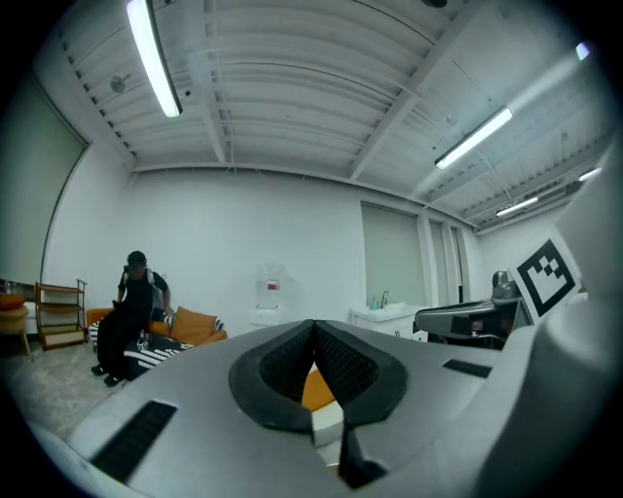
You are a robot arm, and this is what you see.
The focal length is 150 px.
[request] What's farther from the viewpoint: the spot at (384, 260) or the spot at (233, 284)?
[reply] The spot at (384, 260).
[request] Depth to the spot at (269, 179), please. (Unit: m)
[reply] ~1.93 metres.
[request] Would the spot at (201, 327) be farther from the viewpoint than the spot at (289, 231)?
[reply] No.
